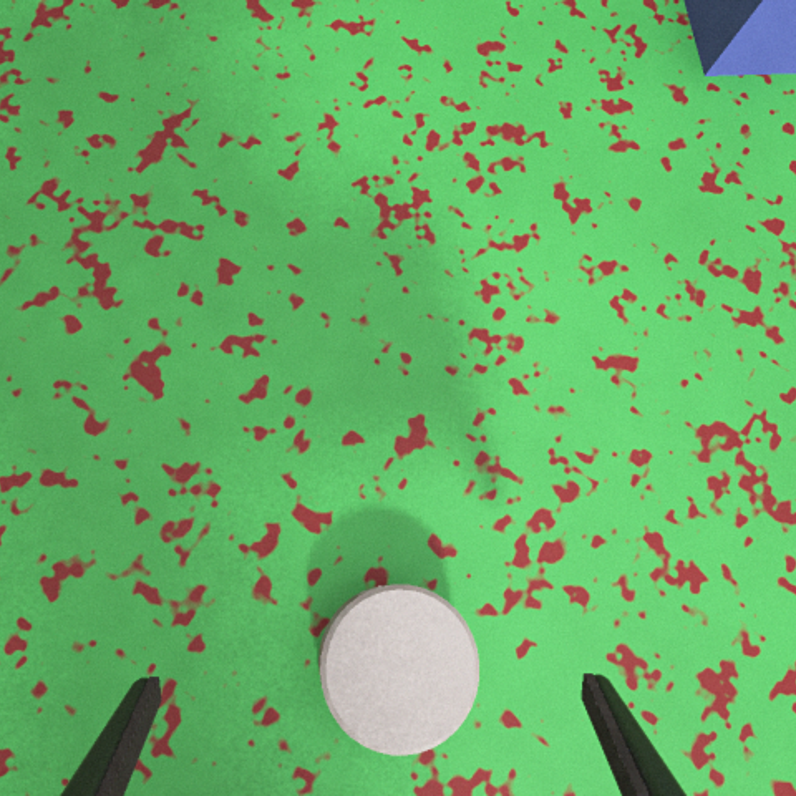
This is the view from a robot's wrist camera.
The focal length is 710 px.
* **pre-approach fingertip alignment for the surface at (291, 115) (inches; count right and up as positive):** -0.9, +4.2
* **distance, fingertips to the surface at (68, 685) (inches):** 3.0
* **fingertip-to-cylinder distance (inches):** 0.8
* **the surface at (291, 115) forward distance from tips along the gripper's axis (inches):** 4.4
